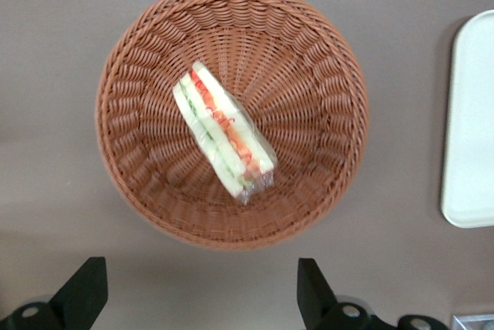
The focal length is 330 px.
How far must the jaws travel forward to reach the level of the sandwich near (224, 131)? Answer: 154 mm
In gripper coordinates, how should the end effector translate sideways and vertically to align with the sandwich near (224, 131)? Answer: 9 mm right / 53 mm up
